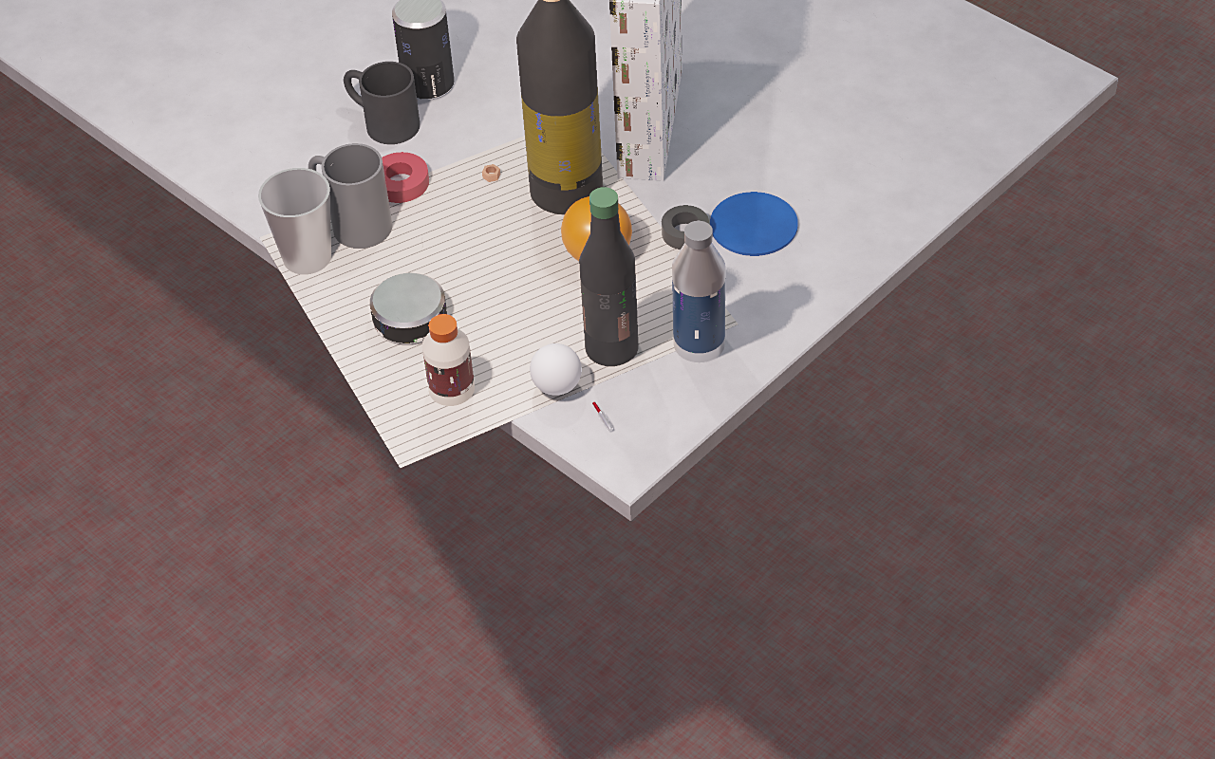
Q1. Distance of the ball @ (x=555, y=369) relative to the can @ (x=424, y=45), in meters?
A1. 0.53

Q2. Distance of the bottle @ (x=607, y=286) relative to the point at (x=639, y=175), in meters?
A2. 0.32

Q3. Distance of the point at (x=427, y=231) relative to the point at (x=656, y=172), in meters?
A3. 0.28

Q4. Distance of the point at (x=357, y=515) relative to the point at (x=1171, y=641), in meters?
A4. 1.23

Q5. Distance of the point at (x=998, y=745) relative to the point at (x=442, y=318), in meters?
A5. 1.15

